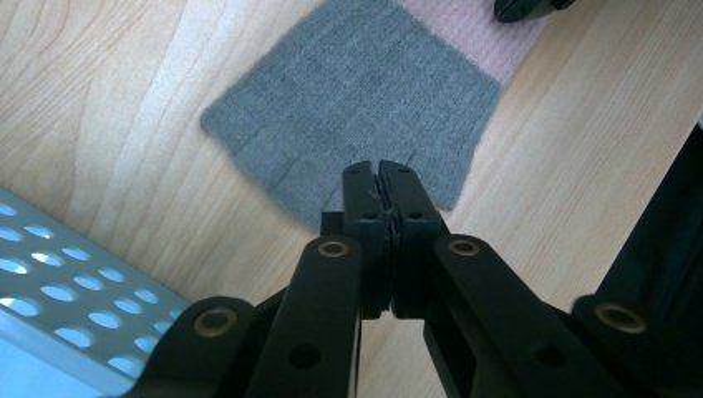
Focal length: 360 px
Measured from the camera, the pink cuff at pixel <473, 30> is 7.0 in away.
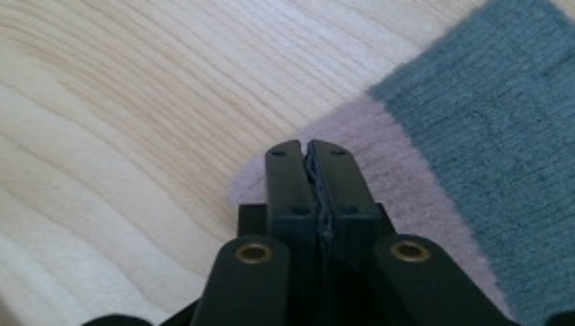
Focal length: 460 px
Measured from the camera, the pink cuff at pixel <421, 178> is 5.7 in away.
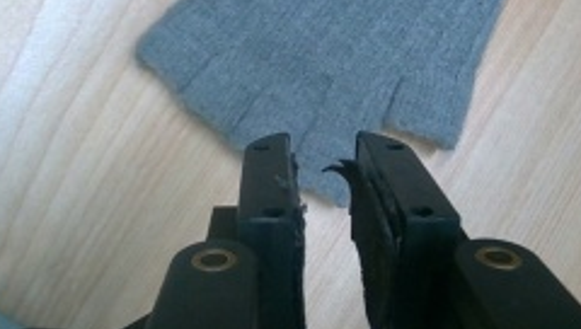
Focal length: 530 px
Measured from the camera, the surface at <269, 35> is 7.7 in away.
